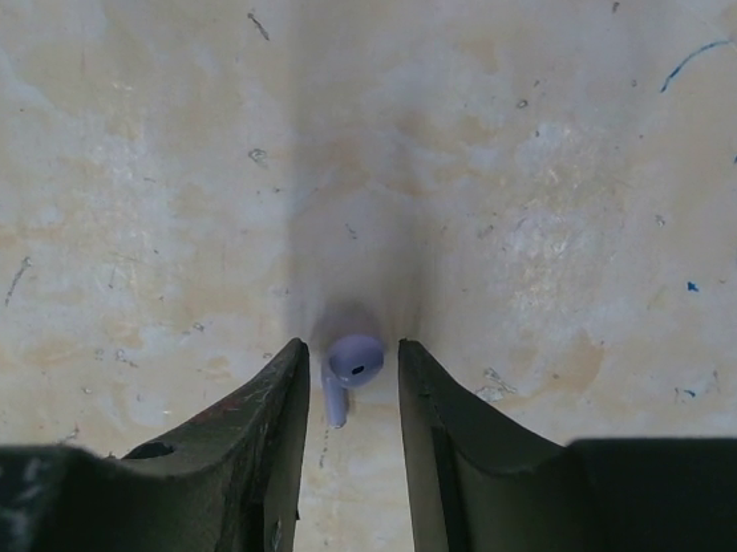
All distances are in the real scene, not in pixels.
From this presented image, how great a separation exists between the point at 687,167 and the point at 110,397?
0.180 m

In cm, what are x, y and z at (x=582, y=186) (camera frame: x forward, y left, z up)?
(13.4, -5.5, 2.3)

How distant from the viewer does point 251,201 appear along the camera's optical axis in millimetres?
141

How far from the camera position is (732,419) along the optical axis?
0.508 ft

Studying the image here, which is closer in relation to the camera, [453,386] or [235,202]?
[453,386]

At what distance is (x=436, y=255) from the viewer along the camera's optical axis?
0.469ft

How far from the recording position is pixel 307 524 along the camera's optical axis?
180 millimetres

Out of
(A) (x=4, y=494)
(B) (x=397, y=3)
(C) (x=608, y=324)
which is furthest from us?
(C) (x=608, y=324)

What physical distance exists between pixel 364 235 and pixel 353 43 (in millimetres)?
48

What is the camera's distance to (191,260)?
0.486 ft

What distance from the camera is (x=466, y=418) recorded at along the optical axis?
0.089 metres

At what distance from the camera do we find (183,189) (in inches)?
5.55

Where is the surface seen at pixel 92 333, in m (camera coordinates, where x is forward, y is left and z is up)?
(0.159, 0.085, -0.018)

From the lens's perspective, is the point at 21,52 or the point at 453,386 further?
the point at 21,52

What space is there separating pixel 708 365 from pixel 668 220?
0.155 feet

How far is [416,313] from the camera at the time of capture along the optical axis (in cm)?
14.9

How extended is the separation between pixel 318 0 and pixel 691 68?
3.55 inches

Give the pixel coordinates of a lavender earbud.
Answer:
[352,364]
